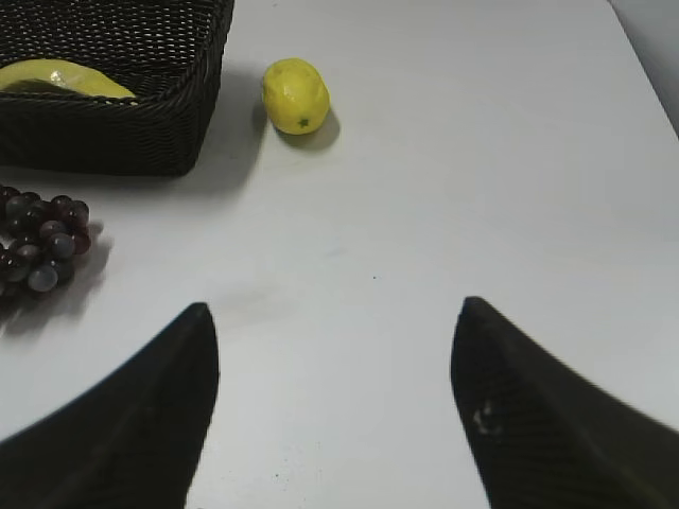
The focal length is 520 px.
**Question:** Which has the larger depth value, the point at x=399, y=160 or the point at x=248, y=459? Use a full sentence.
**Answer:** Of the point at x=399, y=160 and the point at x=248, y=459, the one sitting further away is the point at x=399, y=160.

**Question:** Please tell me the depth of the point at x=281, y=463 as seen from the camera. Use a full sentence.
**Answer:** The point at x=281, y=463 lies at roughly 32.5 cm from the camera.

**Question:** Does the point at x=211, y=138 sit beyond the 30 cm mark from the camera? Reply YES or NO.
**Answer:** YES.

